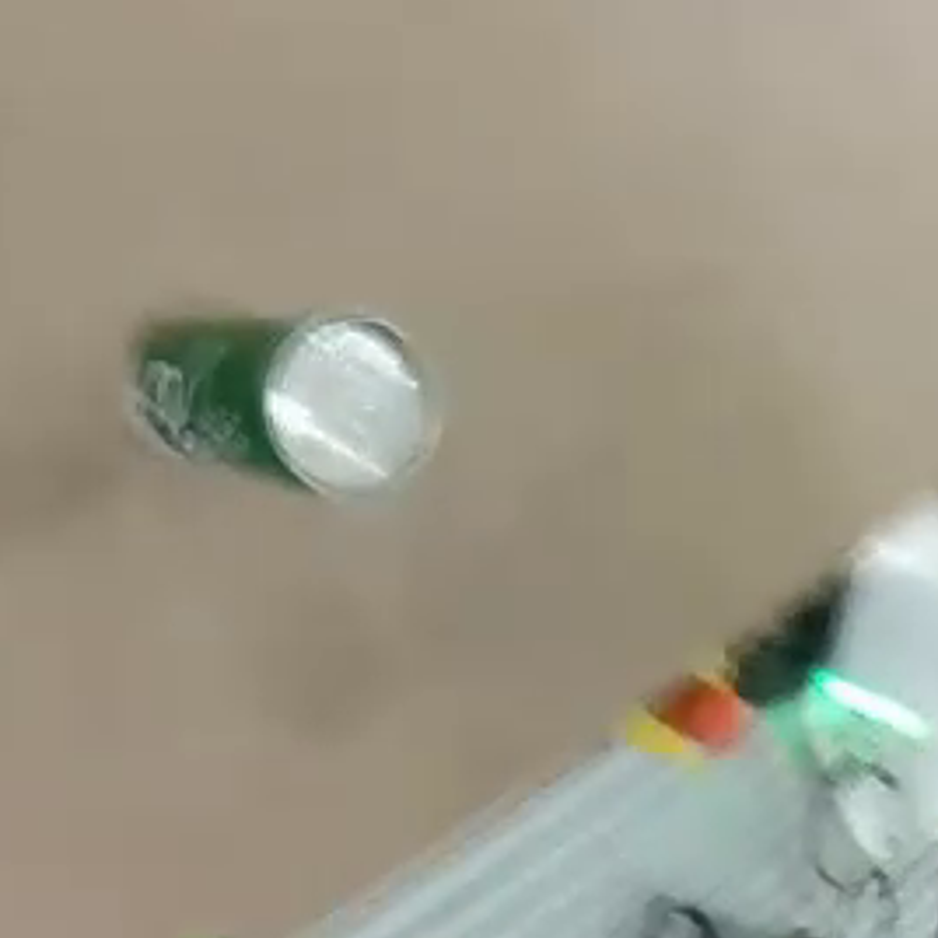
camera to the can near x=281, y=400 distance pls Approximately 339 mm
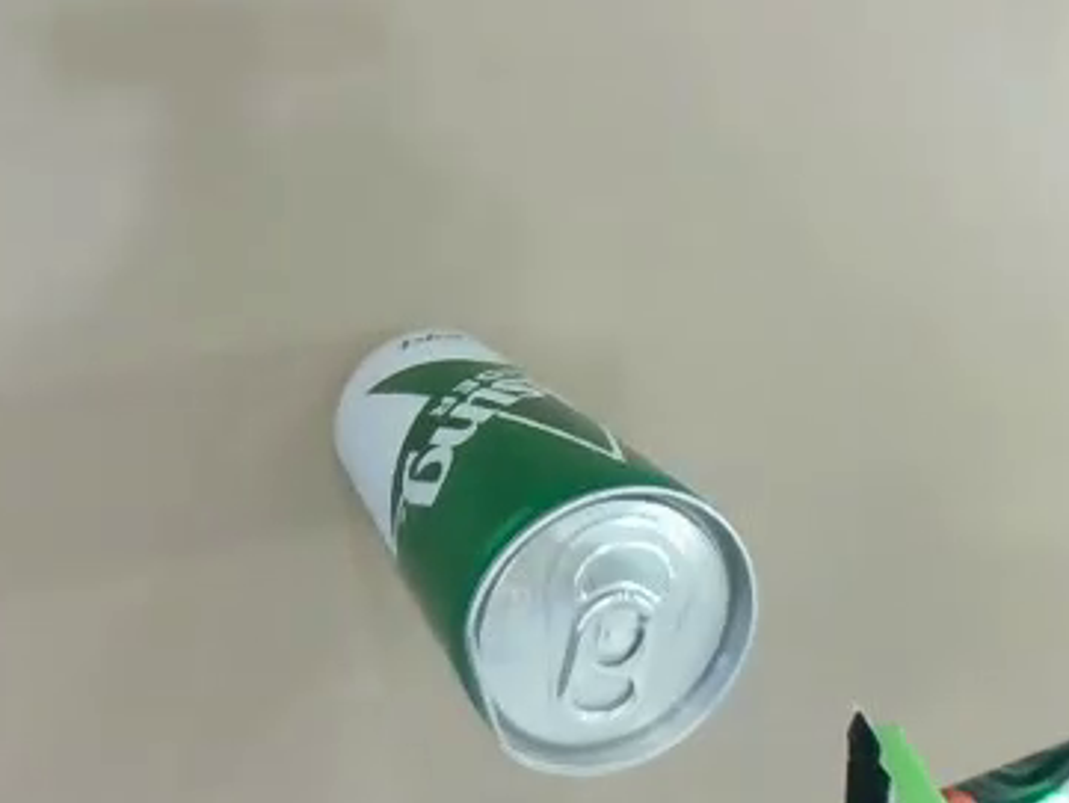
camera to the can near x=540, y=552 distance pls Approximately 159 mm
